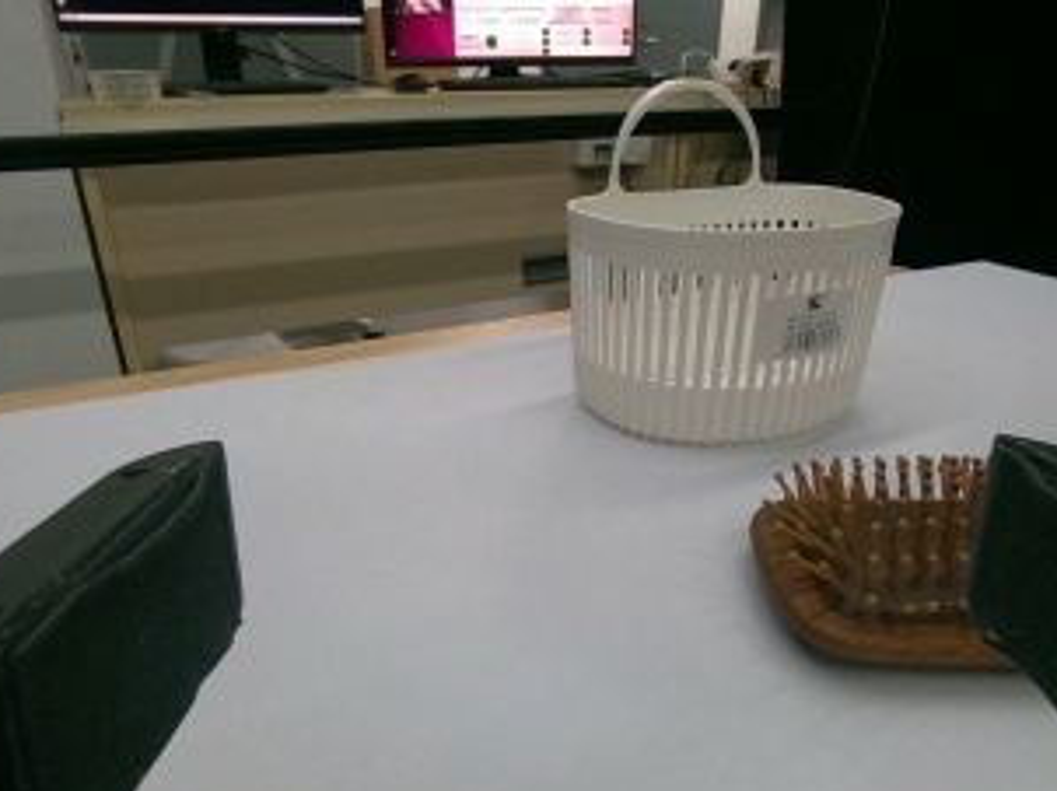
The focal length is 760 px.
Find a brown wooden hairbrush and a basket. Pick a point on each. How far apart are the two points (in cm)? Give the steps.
Brown wooden hairbrush: at (862, 533), depth ≈ 23.8 cm
Basket: at (726, 271), depth ≈ 31.0 cm
Gap across the image ≈ 9.9 cm
Depth gap = 31.0 − 23.8 = 7.2 cm
Distance = √(gap across the image² + depth gap²) = √(9.9² + 7.2²) = 12.2 cm
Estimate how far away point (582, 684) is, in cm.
21.7
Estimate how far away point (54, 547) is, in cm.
6.5
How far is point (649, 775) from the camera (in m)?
0.189
